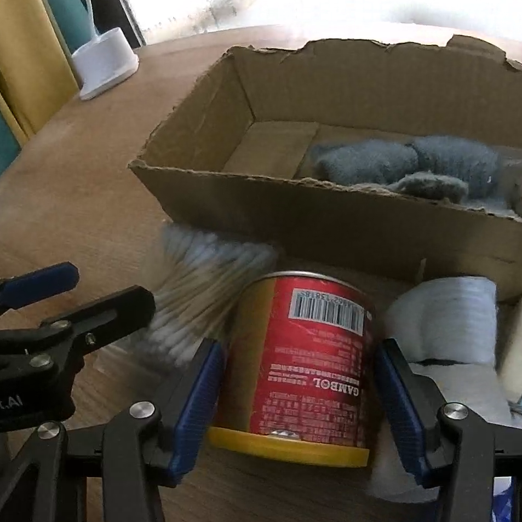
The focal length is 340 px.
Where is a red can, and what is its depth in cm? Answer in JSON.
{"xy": [308, 363], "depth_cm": 9.6}
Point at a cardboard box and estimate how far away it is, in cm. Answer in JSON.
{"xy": [412, 237], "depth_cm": 12.1}
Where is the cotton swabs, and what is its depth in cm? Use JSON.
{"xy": [198, 292], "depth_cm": 15.0}
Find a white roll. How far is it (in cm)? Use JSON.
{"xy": [445, 325], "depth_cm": 11.5}
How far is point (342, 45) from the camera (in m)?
0.18
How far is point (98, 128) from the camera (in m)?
0.33
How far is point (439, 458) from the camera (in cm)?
6.4
